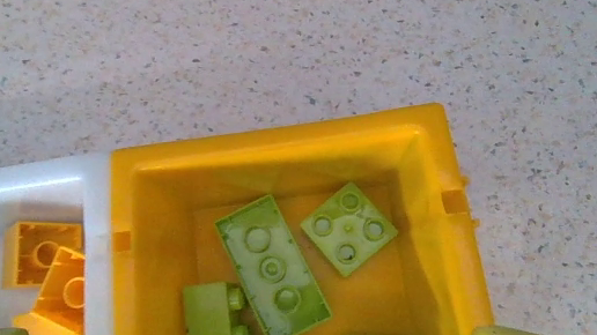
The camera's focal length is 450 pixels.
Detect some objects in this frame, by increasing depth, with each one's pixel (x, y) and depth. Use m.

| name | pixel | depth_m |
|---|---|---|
| orange toy brick | [59, 299] | 0.196 |
| green toy brick | [348, 229] | 0.204 |
| orange toy brick | [30, 247] | 0.222 |

